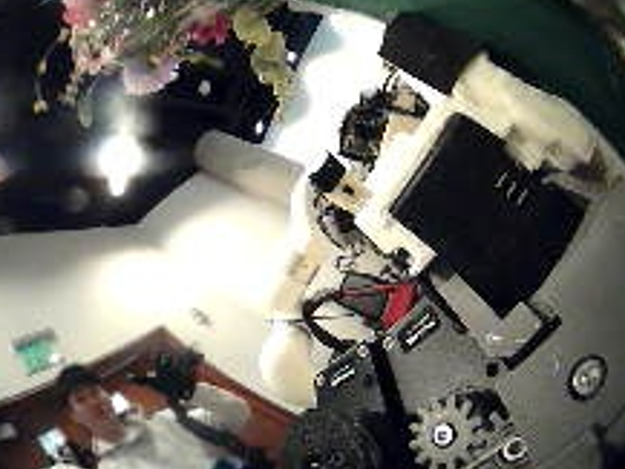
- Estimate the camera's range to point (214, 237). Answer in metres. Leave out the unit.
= 2.351
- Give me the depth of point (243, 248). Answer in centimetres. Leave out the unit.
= 233.5
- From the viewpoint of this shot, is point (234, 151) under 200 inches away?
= yes
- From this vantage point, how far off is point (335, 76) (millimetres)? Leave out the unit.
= 3600
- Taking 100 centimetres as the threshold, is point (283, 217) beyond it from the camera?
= yes
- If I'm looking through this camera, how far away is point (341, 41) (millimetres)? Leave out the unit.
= 3408
